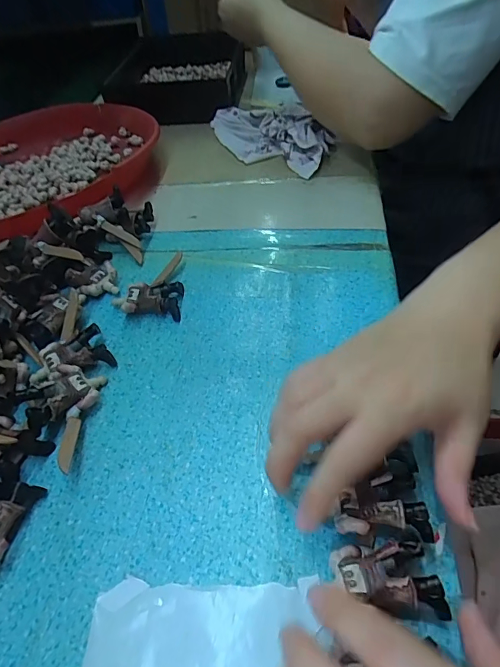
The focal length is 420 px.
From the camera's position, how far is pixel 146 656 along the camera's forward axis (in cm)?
20.1

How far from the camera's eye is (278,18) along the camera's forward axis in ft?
1.48

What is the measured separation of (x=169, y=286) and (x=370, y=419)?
212 millimetres

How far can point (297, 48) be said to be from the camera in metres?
0.45

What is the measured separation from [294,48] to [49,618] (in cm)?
53.6

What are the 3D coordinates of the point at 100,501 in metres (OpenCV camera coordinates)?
(-0.090, 0.102, 0.253)

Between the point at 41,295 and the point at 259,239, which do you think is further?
the point at 259,239

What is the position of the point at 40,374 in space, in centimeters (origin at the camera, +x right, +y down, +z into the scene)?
(-15.6, 3.1, 31.1)

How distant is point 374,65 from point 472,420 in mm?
330

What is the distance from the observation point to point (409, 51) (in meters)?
0.37

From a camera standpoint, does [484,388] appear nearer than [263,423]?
Yes

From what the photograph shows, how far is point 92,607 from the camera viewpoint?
0.711 ft

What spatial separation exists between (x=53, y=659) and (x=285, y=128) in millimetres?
526

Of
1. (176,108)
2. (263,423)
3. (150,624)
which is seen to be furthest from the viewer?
(176,108)

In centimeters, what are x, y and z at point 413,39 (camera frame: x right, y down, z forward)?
(14.3, -25.7, 36.6)

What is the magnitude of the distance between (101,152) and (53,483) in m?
0.41

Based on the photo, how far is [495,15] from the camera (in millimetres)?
376

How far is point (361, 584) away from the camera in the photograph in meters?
0.20

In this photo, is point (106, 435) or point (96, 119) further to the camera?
point (96, 119)

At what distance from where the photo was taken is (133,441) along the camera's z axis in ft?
0.91

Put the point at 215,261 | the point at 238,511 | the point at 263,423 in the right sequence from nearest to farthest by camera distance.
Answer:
the point at 238,511 → the point at 263,423 → the point at 215,261

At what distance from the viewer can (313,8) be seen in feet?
2.06

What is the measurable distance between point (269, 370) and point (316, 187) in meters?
0.26
